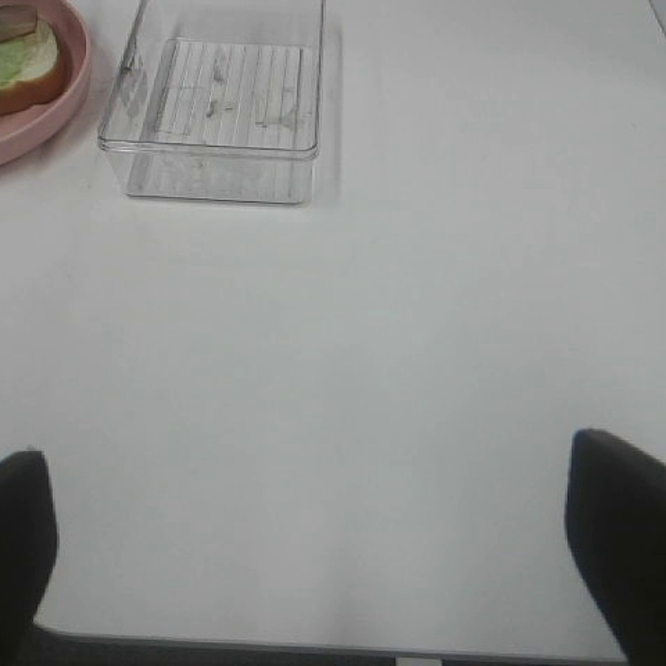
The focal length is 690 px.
[request] Distance, please: fingertips to the bread slice.
[A] 0.210 m
[B] 0.447 m
[reply] [B]
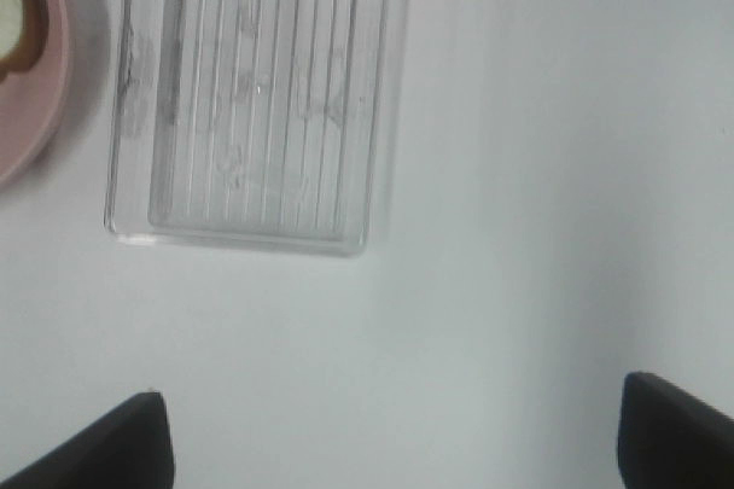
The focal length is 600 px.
[request] Distance, please: fingertips to the bread slice seen at (25, 17).
[A] 0.521 m
[B] 0.844 m
[C] 0.199 m
[D] 0.322 m
[reply] [D]
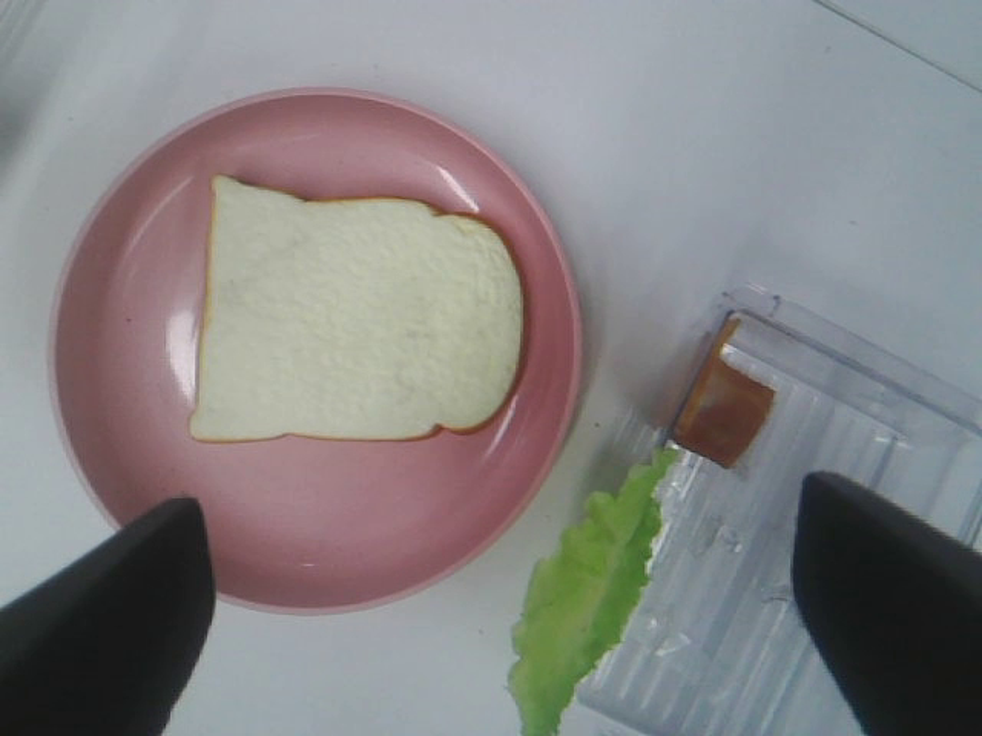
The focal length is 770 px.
[request] Distance, please: fingertips to the lettuce leaf.
[A] 0.713 m
[B] 0.439 m
[C] 0.271 m
[D] 0.167 m
[reply] [D]
